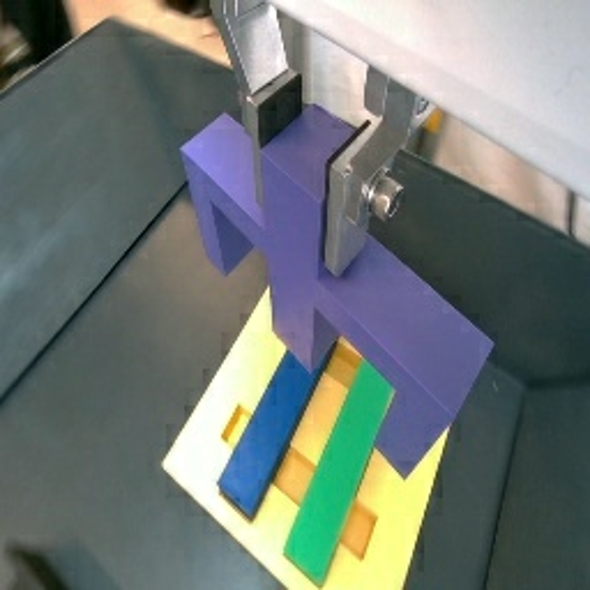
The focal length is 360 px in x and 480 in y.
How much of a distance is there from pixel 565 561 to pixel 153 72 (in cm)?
66.1

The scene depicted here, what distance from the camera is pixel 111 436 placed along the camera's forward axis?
0.415m

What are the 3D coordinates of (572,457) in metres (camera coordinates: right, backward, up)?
(0.282, -0.353, -0.121)

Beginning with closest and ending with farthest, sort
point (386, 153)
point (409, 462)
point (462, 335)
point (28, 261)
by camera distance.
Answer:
point (386, 153) → point (462, 335) → point (409, 462) → point (28, 261)

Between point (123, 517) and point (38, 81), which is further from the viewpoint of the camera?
point (38, 81)

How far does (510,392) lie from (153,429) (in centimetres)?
42.9

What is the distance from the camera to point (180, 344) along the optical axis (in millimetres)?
466

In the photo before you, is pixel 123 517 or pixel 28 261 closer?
pixel 123 517

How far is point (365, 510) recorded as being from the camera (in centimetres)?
33.5

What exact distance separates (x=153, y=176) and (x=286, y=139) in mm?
483

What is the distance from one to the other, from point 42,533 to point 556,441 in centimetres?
54.2

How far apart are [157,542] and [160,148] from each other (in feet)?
1.376

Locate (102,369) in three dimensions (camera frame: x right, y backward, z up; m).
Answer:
(-0.235, -0.451, -0.071)

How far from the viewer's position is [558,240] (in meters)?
0.340

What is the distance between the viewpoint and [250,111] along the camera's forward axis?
0.399 ft

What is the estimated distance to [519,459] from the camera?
15.21 inches

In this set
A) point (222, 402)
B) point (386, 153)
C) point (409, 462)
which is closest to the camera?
point (386, 153)

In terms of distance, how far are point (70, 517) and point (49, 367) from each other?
149 mm

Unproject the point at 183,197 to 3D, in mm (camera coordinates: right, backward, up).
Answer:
(-169, -577, 118)

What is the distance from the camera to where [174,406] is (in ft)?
1.413

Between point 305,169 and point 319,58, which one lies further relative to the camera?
point 319,58

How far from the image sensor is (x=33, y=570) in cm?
33.0

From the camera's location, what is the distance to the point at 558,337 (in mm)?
384
